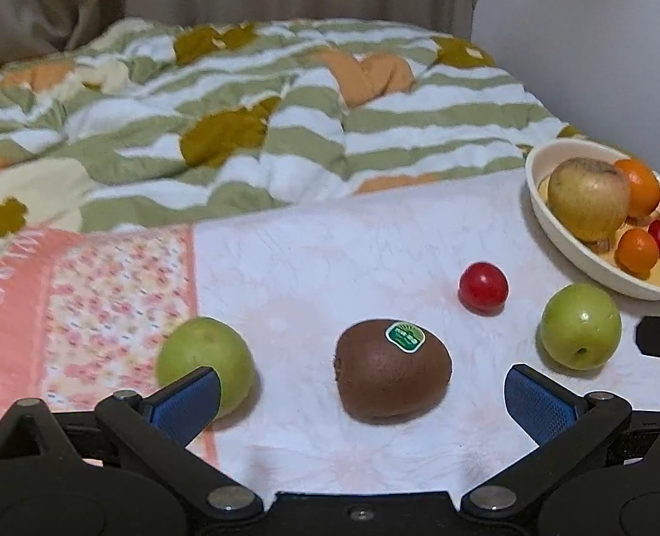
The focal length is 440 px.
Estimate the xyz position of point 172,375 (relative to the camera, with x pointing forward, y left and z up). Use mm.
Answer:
(200, 76, -51)

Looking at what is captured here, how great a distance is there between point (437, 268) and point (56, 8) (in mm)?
1238

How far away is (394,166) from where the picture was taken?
67.9 cm

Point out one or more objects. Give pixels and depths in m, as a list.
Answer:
- cream bowl (553, 221): 0.295 m
- striped flowered quilt (220, 117): 0.713 m
- brown kiwi (393, 370): 0.210 m
- small red fruit (483, 288): 0.268 m

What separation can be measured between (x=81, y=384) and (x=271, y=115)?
22.91 inches

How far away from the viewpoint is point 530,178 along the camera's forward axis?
1.073ft

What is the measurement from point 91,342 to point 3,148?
658mm

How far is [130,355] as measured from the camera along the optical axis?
0.245 m

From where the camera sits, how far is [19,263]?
283 millimetres

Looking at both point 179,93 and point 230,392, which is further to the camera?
point 179,93

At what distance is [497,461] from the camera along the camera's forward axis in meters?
0.212

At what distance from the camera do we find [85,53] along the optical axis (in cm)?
91.6

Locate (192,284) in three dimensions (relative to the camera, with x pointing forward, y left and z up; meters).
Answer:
(0.282, 0.090, -0.011)

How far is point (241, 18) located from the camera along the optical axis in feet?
3.926

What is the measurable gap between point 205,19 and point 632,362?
4.513 ft

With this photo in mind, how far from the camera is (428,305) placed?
0.282 metres

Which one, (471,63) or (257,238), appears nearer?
(257,238)

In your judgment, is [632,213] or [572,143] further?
[572,143]
